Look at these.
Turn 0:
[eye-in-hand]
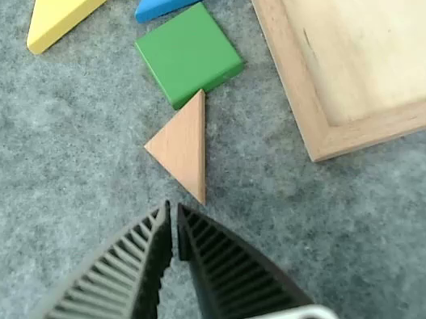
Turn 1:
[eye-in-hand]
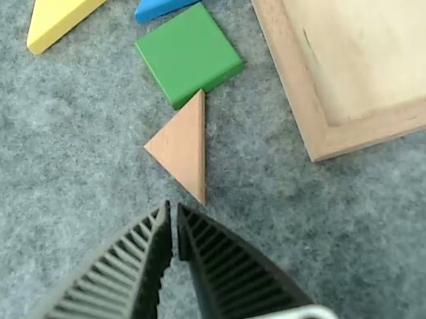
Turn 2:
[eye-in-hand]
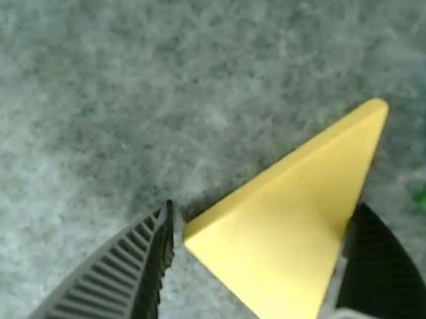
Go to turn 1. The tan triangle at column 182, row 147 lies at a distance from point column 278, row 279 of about 7.3 cm.
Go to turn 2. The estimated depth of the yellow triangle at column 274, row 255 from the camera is 11.3 cm.
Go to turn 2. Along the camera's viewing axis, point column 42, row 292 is 11.9 cm out.
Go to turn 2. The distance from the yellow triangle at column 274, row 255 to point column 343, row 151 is 3.8 cm.
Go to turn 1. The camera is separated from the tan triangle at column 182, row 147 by 14.7 cm.
